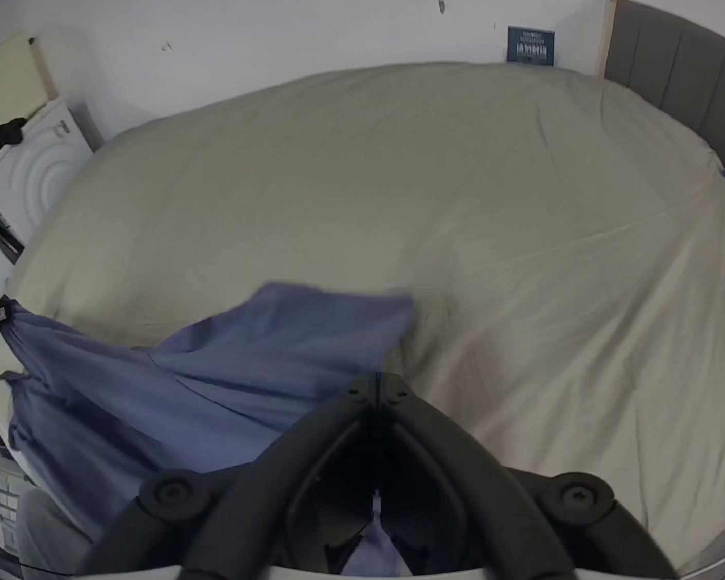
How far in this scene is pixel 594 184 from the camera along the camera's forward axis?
0.298 metres

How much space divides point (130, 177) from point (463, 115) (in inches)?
31.12

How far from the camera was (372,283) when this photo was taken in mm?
283

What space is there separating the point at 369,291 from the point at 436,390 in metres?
0.112

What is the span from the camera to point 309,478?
0.059m

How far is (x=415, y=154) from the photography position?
38.5 cm

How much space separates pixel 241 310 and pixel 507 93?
2.163 feet

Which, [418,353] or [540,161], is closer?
[418,353]

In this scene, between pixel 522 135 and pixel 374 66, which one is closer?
pixel 522 135

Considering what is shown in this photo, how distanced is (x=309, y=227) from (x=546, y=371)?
29.0cm

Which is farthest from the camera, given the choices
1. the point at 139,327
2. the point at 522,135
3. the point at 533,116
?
the point at 533,116

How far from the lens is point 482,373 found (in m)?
0.221

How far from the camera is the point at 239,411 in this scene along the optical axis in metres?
0.225

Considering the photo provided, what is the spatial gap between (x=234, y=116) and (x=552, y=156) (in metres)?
0.736

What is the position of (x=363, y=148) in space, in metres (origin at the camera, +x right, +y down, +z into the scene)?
(-0.001, -0.219, 0.416)

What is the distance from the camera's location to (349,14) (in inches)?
24.03

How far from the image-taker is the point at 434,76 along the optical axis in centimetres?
58.3

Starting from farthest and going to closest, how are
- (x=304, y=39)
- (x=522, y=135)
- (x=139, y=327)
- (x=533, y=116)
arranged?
(x=304, y=39), (x=533, y=116), (x=522, y=135), (x=139, y=327)

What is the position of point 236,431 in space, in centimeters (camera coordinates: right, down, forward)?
(-10.6, 12.2, 21.7)

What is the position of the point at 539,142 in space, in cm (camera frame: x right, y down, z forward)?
(28.0, -22.7, 36.3)

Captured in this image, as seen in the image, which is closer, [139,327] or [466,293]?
[466,293]

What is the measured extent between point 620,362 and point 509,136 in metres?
0.371

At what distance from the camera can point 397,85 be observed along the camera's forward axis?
564mm
